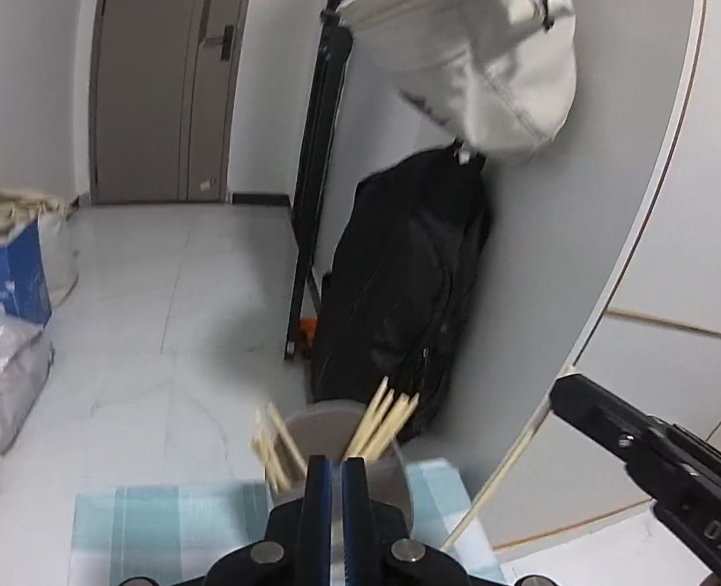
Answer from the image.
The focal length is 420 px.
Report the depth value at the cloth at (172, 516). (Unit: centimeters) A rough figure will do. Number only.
34
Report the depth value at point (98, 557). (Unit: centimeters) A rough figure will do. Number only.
28
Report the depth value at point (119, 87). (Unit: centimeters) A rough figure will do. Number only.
181
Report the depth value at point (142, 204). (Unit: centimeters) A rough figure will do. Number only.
218
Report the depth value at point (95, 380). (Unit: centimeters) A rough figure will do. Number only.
98
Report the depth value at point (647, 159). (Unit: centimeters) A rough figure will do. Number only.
29
